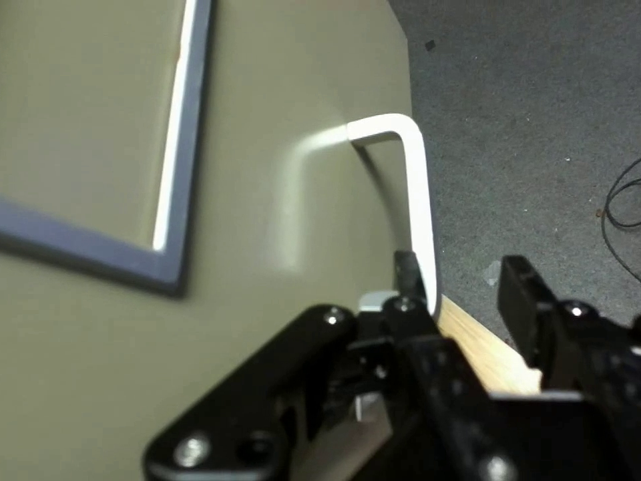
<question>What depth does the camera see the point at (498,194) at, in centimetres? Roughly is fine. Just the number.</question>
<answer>133</answer>
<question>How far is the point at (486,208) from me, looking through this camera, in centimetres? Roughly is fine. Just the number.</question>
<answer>133</answer>
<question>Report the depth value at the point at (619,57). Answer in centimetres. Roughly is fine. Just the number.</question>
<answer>130</answer>
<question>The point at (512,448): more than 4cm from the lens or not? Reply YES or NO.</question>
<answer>YES</answer>
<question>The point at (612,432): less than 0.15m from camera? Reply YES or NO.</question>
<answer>YES</answer>
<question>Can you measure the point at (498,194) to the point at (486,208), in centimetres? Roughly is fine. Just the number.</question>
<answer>5</answer>
